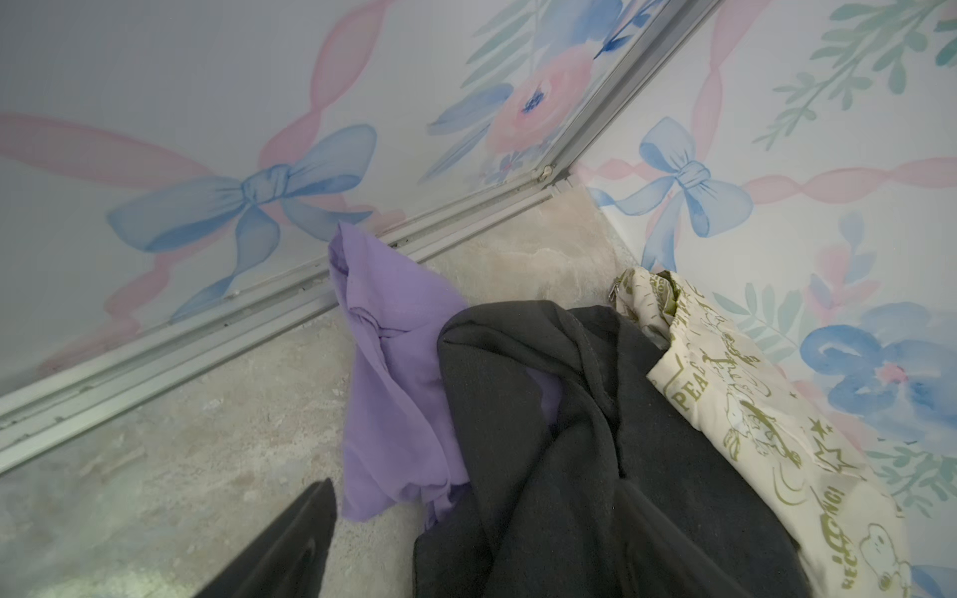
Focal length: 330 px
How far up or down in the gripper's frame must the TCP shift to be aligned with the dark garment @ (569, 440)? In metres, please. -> It's 0.075 m down in the gripper's frame.
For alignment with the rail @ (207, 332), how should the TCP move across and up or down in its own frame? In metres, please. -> The gripper should go 0.191 m to the left and 0.038 m down.
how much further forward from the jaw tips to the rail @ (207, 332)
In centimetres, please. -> 15.3 cm or so.
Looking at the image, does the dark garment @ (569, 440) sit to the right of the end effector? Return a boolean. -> True
